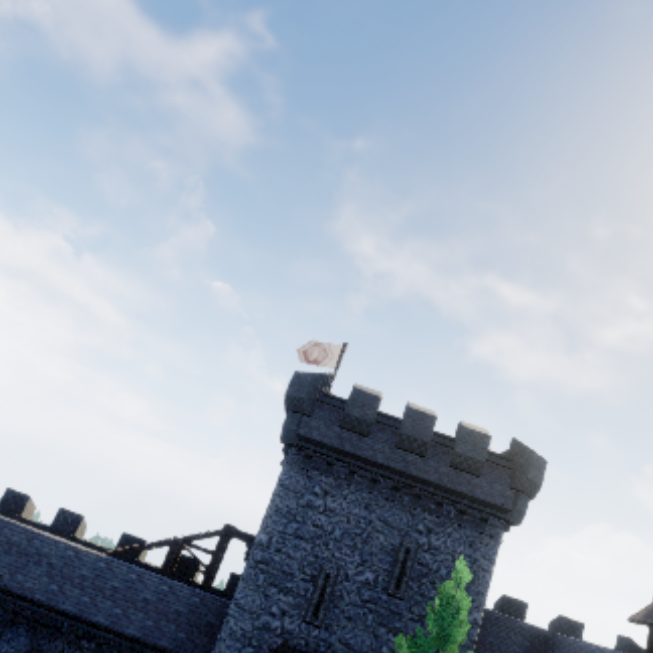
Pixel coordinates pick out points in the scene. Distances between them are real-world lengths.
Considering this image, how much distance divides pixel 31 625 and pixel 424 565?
17.3m

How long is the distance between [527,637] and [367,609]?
781 cm

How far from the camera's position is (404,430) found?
1095 inches

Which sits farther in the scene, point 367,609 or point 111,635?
point 111,635

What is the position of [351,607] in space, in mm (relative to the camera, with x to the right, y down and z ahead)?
(1129, 11562, 26301)

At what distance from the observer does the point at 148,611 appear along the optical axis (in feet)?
94.9

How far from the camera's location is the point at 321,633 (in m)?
26.0

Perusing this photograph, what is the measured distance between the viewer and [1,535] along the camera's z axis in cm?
2988

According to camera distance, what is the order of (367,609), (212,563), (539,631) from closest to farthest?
(367,609) < (539,631) < (212,563)

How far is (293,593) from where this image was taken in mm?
26439

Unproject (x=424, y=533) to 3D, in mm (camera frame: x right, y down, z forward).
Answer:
(4266, 8940, 27357)

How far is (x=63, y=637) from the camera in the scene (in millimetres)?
28969

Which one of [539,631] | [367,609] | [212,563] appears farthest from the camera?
[212,563]

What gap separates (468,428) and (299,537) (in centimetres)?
857

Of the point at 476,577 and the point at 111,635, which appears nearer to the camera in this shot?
the point at 476,577

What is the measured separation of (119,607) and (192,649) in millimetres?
3697

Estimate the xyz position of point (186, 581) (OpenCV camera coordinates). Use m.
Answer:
(-6.92, 13.02, 33.06)

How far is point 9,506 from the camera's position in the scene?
34401 millimetres

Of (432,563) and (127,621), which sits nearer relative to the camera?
(432,563)

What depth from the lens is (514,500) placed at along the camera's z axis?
27.4 meters

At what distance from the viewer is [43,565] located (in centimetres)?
2948

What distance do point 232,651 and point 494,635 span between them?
1144 cm

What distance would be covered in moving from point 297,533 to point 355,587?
324cm
